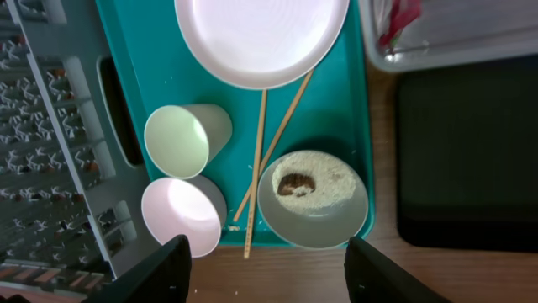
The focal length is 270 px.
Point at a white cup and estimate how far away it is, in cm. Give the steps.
Location: (187, 130)
Edges: (187, 105), (187, 178)
Span in the image = 178 - 105 = 73 px
Physical span ~ 7.5 cm
Distance from the camera = focal length * physical span / span in the image = 270 * 7.5 / 73 = 27.7 cm
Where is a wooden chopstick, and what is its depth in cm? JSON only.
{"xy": [294, 104], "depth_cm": 31.1}
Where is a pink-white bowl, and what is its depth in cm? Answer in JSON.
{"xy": [183, 204], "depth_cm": 40.4}
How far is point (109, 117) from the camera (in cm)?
35.4
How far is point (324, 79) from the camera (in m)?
0.297
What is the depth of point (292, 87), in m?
0.309
